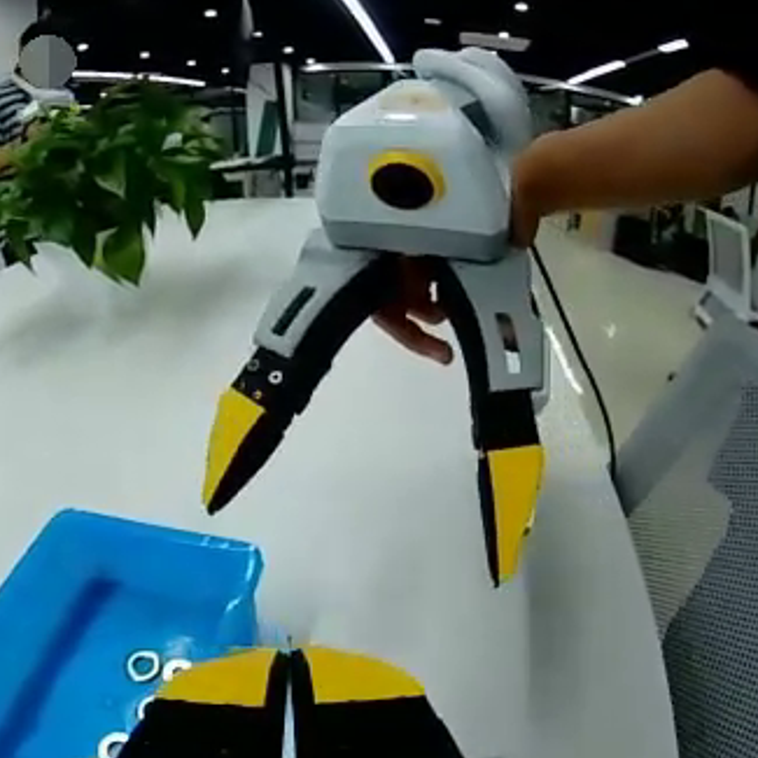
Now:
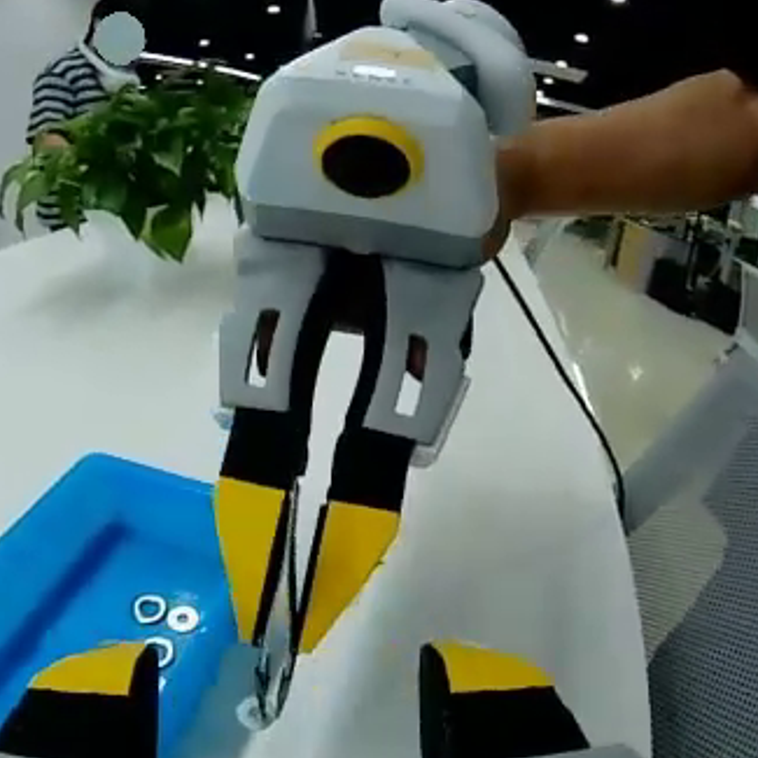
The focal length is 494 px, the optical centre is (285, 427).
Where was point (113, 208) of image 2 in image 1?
[61, 239]
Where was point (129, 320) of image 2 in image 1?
[92, 352]
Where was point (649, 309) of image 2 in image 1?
[616, 265]
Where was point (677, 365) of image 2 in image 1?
[651, 319]
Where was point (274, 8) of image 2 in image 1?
[210, 12]
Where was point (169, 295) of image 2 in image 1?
[128, 320]
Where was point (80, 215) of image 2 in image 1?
[30, 249]
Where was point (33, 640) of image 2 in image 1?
[31, 714]
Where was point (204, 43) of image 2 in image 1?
[144, 55]
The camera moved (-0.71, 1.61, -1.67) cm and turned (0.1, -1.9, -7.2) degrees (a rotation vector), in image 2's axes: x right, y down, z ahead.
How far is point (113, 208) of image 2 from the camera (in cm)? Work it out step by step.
Match in image 1: (61, 239)
Lens distortion: too large to triangulate
Estimated depth ≈ 54.5 cm
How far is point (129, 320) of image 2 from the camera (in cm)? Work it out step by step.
Match in image 1: (92, 352)
Lens distortion: too large to triangulate
Estimated depth ≈ 59.4 cm
